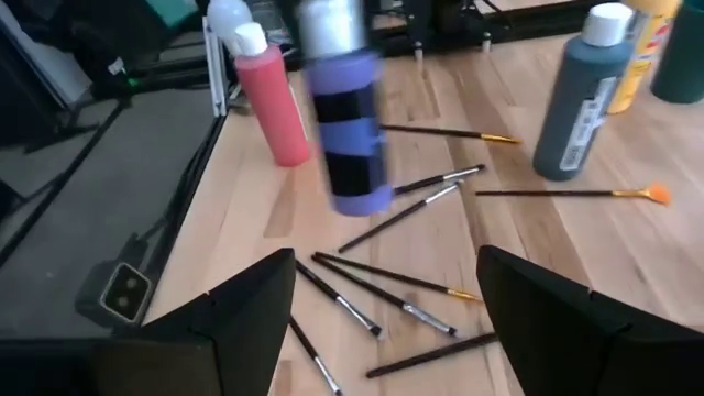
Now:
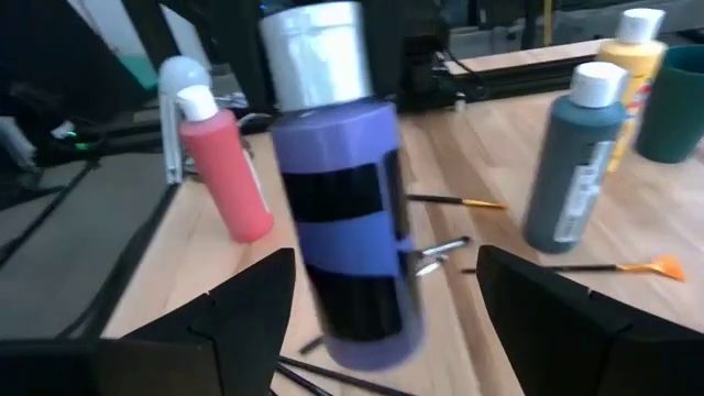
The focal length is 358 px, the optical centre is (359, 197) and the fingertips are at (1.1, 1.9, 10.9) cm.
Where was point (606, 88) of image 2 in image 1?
[616, 28]
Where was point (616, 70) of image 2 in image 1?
[625, 11]
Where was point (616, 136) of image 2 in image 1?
[623, 74]
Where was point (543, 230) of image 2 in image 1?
[550, 160]
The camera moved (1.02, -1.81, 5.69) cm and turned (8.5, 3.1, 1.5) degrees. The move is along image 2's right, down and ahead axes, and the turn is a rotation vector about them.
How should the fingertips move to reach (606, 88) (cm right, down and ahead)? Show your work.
Same point in image 1: (616, 28)
Lens distortion: small
With the camera's turn undone = (616, 28) rotated by (-8.5, -3.1, -1.5) degrees = (571, 88)
Parallax in x = 571 - 606 = -35 px
Pixels from centre = 571 - 359 = 212 px
Depth = (focal length × move right - pixels from centre × move ahead) / parallax = (358 × 1.02 - 212 × 5.69) / (-35) = (365.16 - 1206.28) / (-35) = -841.12 / (-35) = 24.0 cm
Right of the camera ≈ 16.8 cm
Down from the camera ≈ -7.4 cm
From the fingertips = (right, down, depth) - fingertips = (16.8, -7.4, 24.0) - (1.1, 1.9, 10.9) = (15.7, -9.3, 13.1) cm
Between the fingers? no
